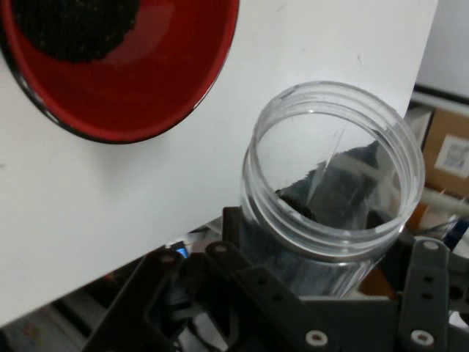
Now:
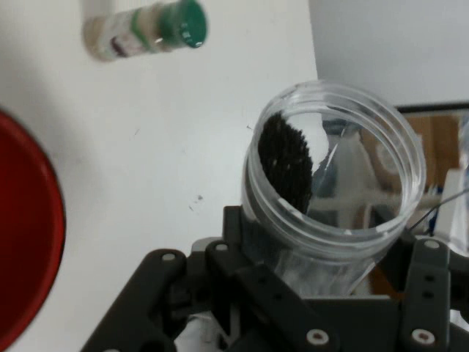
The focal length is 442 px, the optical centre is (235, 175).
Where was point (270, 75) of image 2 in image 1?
[395, 18]
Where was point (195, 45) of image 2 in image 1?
out of view
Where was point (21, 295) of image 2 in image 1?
[171, 100]
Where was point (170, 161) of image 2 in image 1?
[291, 55]
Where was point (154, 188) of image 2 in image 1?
[271, 74]
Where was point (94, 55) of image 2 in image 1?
out of view
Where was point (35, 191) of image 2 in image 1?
[214, 10]
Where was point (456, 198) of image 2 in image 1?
out of view
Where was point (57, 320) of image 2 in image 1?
[162, 149]
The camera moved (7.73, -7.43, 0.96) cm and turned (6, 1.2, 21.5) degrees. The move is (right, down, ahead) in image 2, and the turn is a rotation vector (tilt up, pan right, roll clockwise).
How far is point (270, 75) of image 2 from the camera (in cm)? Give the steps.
Same point in image 1: (395, 18)
Lens distortion: small
Corrected for the turn = (395, 18) rotated by (-6, -1.2, -21.5) degrees = (322, 25)
Parallax in x = 322 - 270 = 52 px
Pixels from centre = 322 - 235 = 87 px
Depth = (focal length · move right - pixels from centre · move ahead) / parallax = (442 · 7.73 - 87 · 0.96) / 52 = (3416.66 - 83.52) / 52 = 3333.14 / 52 = 64.1 cm
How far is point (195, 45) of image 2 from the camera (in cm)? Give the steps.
Same point in image 1: out of view, so can't triangulate
Depth by eye ≈ 34.3 cm
